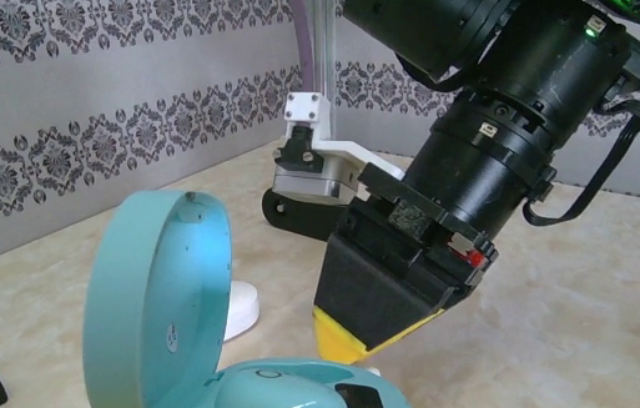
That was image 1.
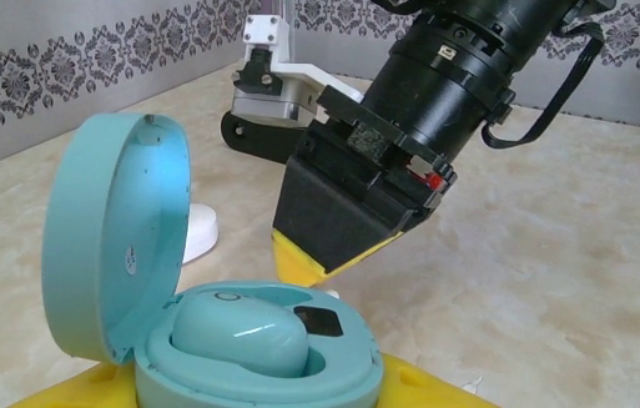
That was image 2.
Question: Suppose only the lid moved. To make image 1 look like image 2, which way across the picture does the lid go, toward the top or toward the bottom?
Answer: Toward the top.

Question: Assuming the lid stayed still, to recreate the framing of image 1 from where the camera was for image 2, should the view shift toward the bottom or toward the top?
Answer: Toward the top.

